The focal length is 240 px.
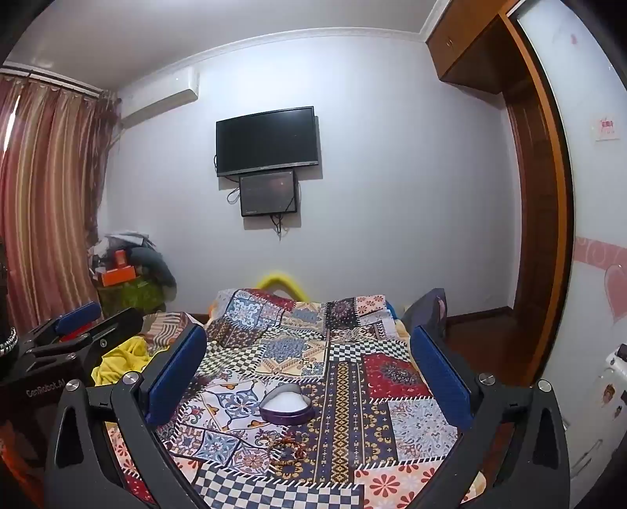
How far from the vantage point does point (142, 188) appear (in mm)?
1713

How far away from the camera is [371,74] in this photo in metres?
1.409

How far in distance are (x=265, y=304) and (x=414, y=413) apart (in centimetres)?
70.9

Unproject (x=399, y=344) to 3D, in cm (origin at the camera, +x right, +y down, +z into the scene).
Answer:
(28.8, 26.2, 67.5)

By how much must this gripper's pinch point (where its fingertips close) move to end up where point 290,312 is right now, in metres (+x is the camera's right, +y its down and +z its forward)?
(-0.062, 0.186, 0.874)

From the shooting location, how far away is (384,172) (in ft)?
5.095

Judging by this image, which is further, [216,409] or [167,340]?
[167,340]

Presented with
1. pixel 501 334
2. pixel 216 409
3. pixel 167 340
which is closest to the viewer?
pixel 216 409

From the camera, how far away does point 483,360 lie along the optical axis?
120.4 cm

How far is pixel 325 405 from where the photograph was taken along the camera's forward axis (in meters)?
0.410

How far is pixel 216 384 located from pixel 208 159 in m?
1.666

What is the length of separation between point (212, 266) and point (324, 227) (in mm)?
901

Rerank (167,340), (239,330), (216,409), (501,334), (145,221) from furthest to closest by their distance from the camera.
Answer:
(145,221)
(501,334)
(167,340)
(239,330)
(216,409)

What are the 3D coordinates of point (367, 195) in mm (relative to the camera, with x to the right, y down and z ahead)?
(426, -442, 1593)

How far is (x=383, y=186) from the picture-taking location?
5.157 feet

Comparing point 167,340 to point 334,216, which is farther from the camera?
point 334,216

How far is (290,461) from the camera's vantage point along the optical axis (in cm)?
27.6

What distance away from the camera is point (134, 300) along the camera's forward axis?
1.452 meters

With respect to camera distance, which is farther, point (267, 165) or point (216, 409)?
point (267, 165)

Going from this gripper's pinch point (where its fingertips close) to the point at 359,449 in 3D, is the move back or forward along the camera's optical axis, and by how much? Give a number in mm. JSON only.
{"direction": "forward", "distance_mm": 153}

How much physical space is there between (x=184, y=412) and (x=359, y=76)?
209.3 centimetres

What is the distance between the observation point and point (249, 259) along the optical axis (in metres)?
1.749

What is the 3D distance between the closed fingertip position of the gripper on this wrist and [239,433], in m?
0.343

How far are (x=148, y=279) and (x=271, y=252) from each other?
101.9 centimetres

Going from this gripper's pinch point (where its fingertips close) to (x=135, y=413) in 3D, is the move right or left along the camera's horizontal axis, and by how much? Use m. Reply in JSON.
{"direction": "left", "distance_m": 0.052}

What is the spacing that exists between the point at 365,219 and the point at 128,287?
5.833 ft

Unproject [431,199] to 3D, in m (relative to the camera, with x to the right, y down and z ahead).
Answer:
(0.916, -0.432, 1.554)
